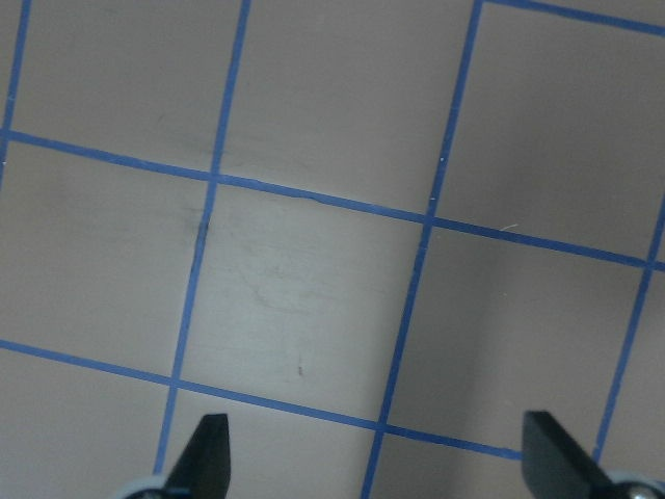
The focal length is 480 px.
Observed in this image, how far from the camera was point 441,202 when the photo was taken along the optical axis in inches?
20.49

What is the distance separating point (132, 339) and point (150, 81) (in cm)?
28.9

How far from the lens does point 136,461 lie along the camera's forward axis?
0.560 m

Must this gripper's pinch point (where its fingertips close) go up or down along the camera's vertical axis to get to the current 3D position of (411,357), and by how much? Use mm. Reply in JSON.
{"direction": "down", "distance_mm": 62}

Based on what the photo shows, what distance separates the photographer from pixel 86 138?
0.533 metres

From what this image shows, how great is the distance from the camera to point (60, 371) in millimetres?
555

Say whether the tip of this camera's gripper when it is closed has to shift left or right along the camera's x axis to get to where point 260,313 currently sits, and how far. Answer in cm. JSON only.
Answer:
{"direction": "left", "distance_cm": 9.8}

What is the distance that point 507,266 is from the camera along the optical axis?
52.3 cm

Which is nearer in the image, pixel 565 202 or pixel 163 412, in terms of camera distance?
pixel 565 202

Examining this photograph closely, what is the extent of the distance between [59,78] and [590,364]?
0.665 m

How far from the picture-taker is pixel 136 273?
542mm

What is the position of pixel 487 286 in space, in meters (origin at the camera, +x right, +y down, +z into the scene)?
(0.165, 0.041, 0.525)

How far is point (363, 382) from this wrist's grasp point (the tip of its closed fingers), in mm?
391

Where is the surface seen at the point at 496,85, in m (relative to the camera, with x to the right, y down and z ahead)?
(0.168, -0.172, 0.508)

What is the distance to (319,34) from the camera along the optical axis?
512 mm

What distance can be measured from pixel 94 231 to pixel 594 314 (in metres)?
0.562

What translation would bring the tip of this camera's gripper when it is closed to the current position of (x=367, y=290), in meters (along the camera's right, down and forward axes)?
(0.022, -0.012, 0.371)

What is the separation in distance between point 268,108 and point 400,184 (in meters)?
0.165

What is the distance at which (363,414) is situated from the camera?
1.782 ft

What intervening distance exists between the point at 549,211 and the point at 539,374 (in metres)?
0.180

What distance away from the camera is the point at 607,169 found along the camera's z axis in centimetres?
51.0

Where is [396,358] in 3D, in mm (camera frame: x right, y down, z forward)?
(66, 122, 536)

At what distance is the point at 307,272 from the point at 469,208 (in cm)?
19.0
